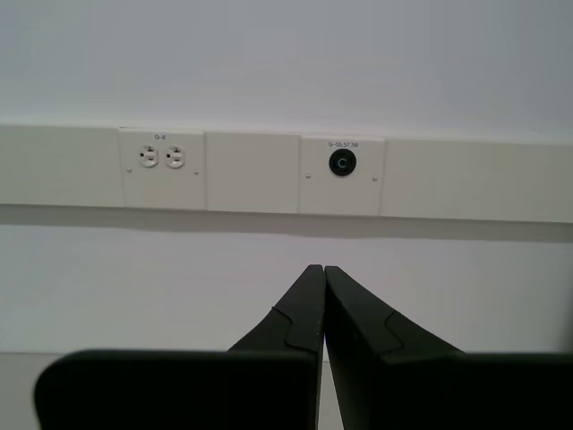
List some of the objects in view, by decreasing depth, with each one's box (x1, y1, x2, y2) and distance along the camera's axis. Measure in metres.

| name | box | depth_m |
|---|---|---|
| white electrical outlet | [299, 136, 385, 216] | 0.488 |
| black round power socket | [329, 149, 356, 176] | 0.482 |
| white electrical outlet | [165, 146, 184, 169] | 0.473 |
| white electrical outlet | [139, 145, 158, 168] | 0.472 |

